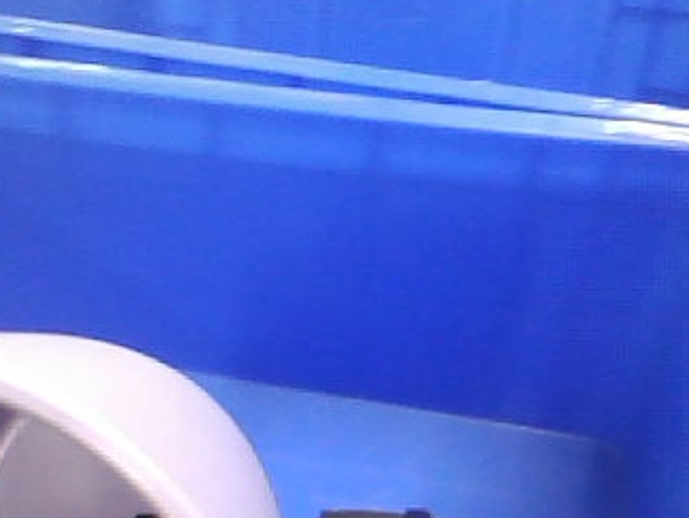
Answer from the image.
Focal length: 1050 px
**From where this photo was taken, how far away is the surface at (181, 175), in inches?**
The camera is 17.7 in from the surface at (181, 175).

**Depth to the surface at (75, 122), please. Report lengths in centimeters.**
It's roughly 44.3 cm from the lens.

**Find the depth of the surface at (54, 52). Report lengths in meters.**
Roughly 0.481 m from the viewpoint.

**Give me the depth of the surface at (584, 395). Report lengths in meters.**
It's about 0.477 m away.

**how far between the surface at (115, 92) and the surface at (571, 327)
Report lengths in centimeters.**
Somewhere around 21.7 cm.

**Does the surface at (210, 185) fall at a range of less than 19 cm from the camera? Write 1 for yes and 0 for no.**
0

